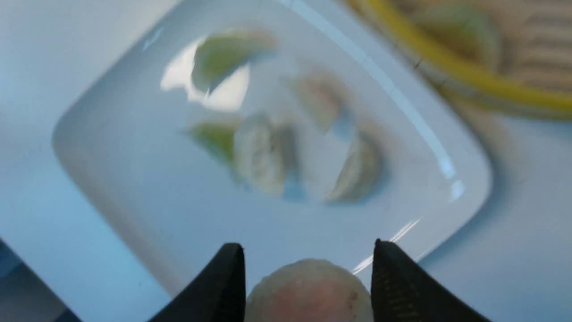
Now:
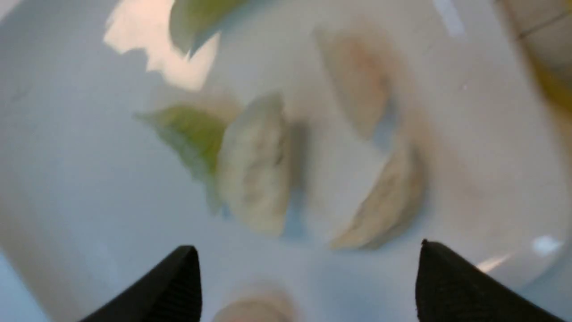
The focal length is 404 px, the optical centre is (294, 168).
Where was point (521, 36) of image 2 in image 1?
[416, 67]
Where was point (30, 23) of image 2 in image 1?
[104, 80]
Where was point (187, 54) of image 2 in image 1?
[203, 92]
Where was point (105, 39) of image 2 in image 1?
[152, 86]
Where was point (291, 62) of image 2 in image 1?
[269, 92]
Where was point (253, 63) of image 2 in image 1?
[245, 94]
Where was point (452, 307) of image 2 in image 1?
on the gripper
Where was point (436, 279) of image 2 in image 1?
on the gripper
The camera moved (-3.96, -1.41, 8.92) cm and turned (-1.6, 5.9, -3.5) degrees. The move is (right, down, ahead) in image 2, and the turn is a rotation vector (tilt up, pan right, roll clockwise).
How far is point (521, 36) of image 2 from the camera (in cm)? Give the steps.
In image 1: (416, 67)
Lens distortion: small
With the camera's turn undone = (416, 67) rotated by (1.6, -5.9, 3.5) degrees = (379, 64)
Shift in x = 379 - 521 = -142 px
Pixels from centre = 379 - 294 = 85 px
Depth = (focal length * move right - pixels from centre * move ahead) / shift = (404 * (-3.96) - 85 * 8.92) / (-142) = (-1599.84 - 758.2) / (-142) = -2358.04 / (-142) = 16.6 cm
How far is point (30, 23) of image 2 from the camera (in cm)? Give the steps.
In image 1: (104, 80)
Lens distortion: small
With the camera's turn undone = (104, 80) rotated by (1.6, -5.9, 3.5) degrees = (55, 49)
Shift in y = 49 - 23 = 26 px
Pixels from centre = 49 - 168 = -119 px
Depth = (focal length * move down - pixels from centre * move ahead) / shift = (404 * (-1.41) - (-119) * 8.92) / 26 = (-569.64 - (-1061.48)) / 26 = 491.84 / 26 = 18.9 cm
